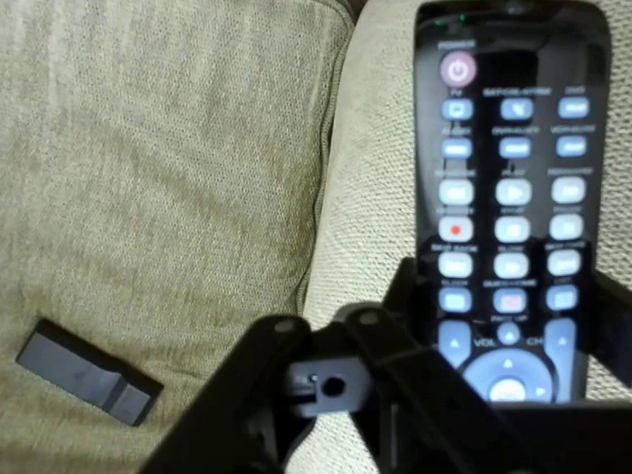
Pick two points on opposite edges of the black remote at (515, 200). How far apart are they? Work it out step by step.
Real span ≈ 4.8 cm
Endpoints: (416, 200), (599, 200)
Span in pixels = 599 − 416 = 183 px
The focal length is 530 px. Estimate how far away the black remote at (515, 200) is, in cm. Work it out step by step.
Distance = focal length × real span ÷ span in pixels = 530 × 4.8 ÷ 183 = 13.9 cm
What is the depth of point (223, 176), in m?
0.481
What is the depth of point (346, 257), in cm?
30.5
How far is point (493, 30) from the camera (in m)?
0.126
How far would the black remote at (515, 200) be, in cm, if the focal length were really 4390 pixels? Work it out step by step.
Distance = focal length × real span ÷ span in pixels = 4390 × 4.8 ÷ 183 = 115.1 cm
